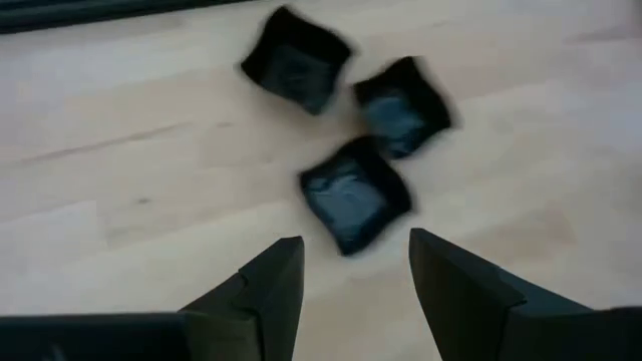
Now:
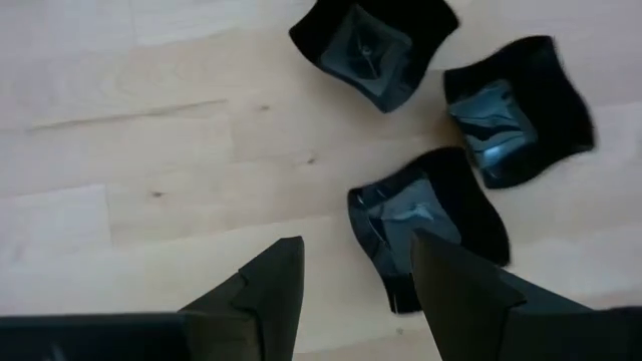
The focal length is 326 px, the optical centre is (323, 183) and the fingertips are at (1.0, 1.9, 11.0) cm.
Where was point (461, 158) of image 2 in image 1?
[372, 140]
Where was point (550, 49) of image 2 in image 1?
[412, 65]
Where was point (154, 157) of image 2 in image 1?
[138, 172]
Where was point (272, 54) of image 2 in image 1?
[223, 85]
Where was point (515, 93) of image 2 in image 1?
[403, 95]
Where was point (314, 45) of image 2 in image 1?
[256, 74]
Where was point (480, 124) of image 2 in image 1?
[383, 118]
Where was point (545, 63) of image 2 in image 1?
[413, 74]
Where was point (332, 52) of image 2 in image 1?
[270, 78]
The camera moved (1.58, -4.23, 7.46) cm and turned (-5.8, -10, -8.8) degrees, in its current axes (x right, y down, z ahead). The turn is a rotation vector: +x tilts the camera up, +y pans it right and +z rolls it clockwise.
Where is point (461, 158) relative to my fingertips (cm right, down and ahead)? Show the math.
In image 1: (372, 140)
Lens distortion: small
Corrected for the turn = (372, 140) rotated by (5.8, 10, 8.8) degrees = (443, 116)
Shift in y = 116 − 158 = -42 px
Pixels from centre = 116 − 183 = -67 px
Depth = (focal length × move down − pixels from centre × move ahead) ÷ shift = (326 × (-4.23) − (-67) × 7.46) ÷ (-42) = (-1378.98 − (-499.82)) ÷ (-42) = -879.16 ÷ (-42) = 20.9 cm
Right of the camera = (x − centre x) × depth ÷ focal length = (461 − 323) × 20.9 ÷ 326 = 8.8 cm
Down from the camera = (y − centre y) × depth ÷ focal length = (158 − 183) × 20.9 ÷ 326 = -1.6 cm
Offset = (right, down, depth) − fingertips = (8.8, -1.6, 20.9) − (1.0, 1.9, 11.0) = (7.8, -3.5, 9.9) cm
Would the fingertips close on that exact spot? no
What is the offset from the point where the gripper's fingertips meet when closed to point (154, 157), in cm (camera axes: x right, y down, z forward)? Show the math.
In image 1: (138, 172)
Lens distortion: small
Corrected for the turn = (138, 172) rotated by (5.8, 10, 8.8) degrees = (211, 119)
Shift in x = 211 − 154 = 57 px
Pixels from centre = 211 − 323 = -112 px
Depth = (focal length × move right − pixels from centre × move ahead) ÷ shift = (326 × 1.58 − (-112) × 7.46) ÷ 57 = (515.08 − (-835.52)) ÷ 57 = 1350.6 ÷ 57 = 23.7 cm
Right of the camera = (x − centre x) × depth ÷ focal length = (154 − 323) × 23.7 ÷ 326 = -12.3 cm
Down from the camera = (y − centre y) × depth ÷ focal length = (157 − 183) × 23.7 ÷ 326 = -1.9 cm
Offset = (right, down, depth) − fingertips = (-12.3, -1.9, 23.7) − (1.0, 1.9, 11.0) = (-13.3, -3.8, 12.7) cm
Would the fingertips close on that exact spot? no
